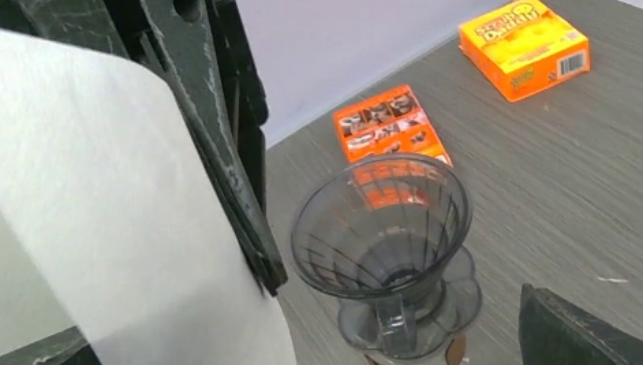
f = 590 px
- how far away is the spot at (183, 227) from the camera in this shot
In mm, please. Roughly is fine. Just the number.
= 132
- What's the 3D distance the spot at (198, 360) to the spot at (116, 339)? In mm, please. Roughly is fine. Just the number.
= 25
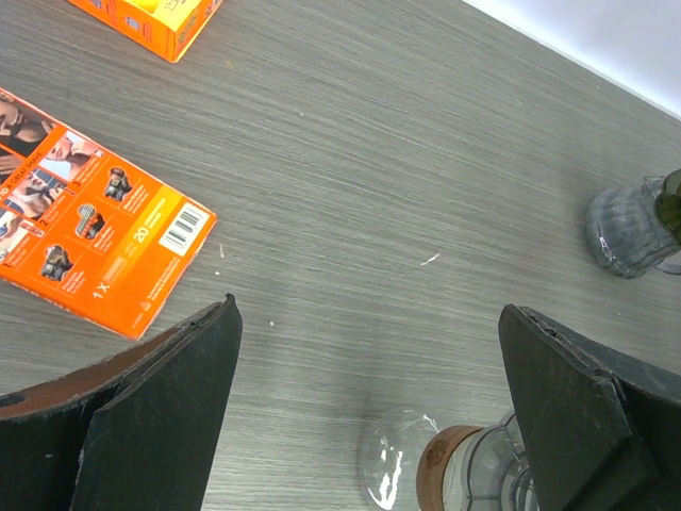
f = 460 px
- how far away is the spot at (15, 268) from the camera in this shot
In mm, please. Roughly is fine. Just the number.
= 292
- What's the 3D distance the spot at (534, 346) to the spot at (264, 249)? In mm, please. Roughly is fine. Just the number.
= 284
